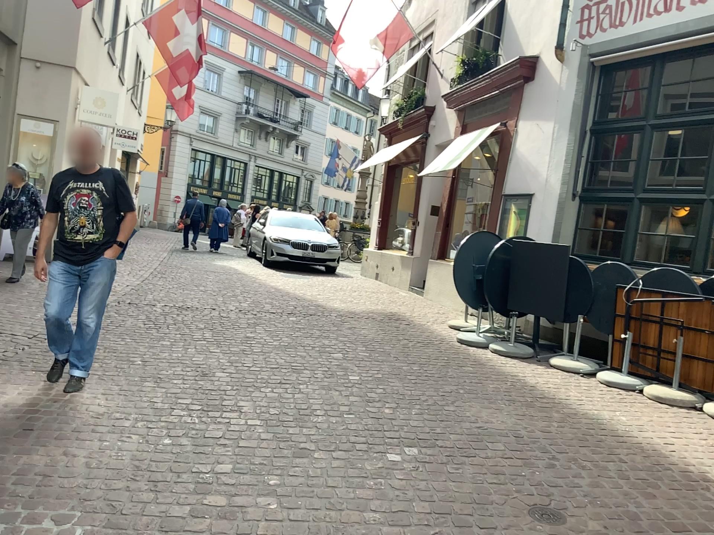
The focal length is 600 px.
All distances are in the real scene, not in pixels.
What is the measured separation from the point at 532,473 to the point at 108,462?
85.9 inches

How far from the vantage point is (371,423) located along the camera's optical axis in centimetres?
375

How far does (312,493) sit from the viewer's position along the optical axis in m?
2.77

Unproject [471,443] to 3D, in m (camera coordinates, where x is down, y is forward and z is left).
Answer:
(1.05, 3.56, -0.72)

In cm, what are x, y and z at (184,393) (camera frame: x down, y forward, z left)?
(85, 404, 114)

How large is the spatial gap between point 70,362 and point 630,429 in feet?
12.6

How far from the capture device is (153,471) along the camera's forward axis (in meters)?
2.87

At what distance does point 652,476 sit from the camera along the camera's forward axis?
3.31 metres

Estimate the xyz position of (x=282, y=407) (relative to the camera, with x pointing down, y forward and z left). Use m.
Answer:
(0.92, 3.93, 0.46)

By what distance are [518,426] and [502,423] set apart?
108mm

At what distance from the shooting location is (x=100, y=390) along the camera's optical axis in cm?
394

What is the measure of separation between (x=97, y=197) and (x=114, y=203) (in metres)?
0.12

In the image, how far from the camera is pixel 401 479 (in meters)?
3.00

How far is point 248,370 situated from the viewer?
4715 mm

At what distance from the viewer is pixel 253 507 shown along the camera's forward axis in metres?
2.61

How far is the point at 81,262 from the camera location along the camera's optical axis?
385cm
